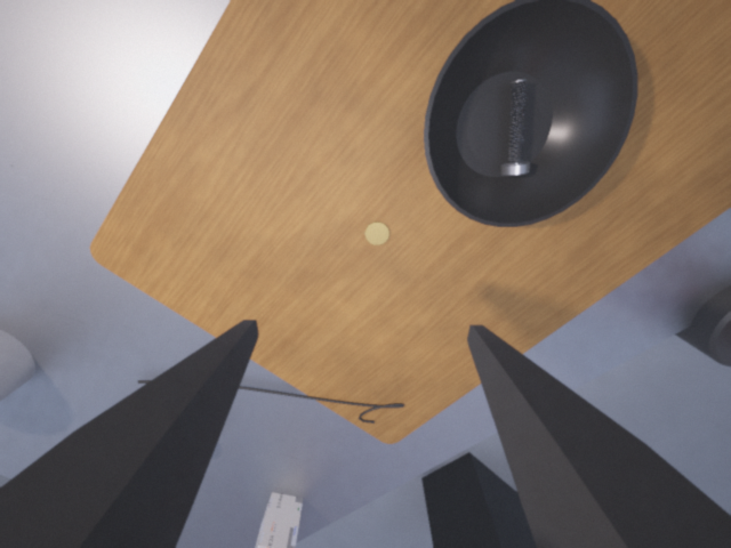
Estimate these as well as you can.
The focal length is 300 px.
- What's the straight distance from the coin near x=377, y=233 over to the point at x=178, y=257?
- Roughly 0.175 meters in a straight line.
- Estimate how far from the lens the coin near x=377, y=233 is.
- I'd say 0.257 meters.
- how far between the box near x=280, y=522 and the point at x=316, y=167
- 0.431 meters
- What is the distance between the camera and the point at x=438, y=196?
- 0.246 meters from the camera.
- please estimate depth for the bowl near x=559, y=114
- The camera is 0.216 meters from the bowl near x=559, y=114.
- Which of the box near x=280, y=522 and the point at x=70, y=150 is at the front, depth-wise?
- Closer: the point at x=70, y=150
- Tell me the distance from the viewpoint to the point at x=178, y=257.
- About 0.267 meters from the camera.
